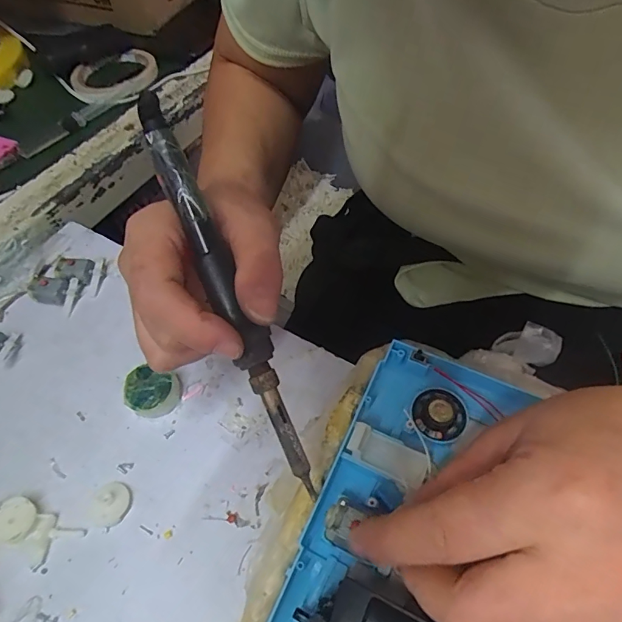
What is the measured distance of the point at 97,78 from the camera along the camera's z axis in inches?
20.56

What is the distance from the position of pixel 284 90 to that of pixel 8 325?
0.971 feet

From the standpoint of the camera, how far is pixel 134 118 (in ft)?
1.480

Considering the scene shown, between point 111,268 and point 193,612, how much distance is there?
0.250 m

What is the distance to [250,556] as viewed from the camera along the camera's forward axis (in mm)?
240

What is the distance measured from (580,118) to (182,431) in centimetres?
27.2

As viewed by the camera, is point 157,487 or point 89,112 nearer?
point 157,487

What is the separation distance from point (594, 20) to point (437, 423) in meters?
0.193

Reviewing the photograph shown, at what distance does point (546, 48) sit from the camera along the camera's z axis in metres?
0.190

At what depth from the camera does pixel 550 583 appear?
130mm

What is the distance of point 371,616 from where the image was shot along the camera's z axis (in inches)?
6.50

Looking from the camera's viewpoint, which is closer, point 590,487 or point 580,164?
point 590,487

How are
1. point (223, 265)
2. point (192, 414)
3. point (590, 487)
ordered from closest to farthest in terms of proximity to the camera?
point (590, 487) → point (223, 265) → point (192, 414)

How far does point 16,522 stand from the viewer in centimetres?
24.6

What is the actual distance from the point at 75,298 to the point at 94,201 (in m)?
0.129

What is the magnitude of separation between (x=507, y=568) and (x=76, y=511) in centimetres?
23.3

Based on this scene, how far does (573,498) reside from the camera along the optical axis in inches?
5.13

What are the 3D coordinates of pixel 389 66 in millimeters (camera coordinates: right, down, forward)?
(44, -136, 245)

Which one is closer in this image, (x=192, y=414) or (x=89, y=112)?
(x=192, y=414)

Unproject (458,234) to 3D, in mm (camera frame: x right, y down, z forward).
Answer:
(92, -48, 276)

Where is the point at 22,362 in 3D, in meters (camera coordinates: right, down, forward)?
(-0.204, 0.036, 0.312)

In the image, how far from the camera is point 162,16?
570 mm

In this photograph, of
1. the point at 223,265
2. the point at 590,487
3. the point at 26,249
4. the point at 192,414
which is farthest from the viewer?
the point at 26,249
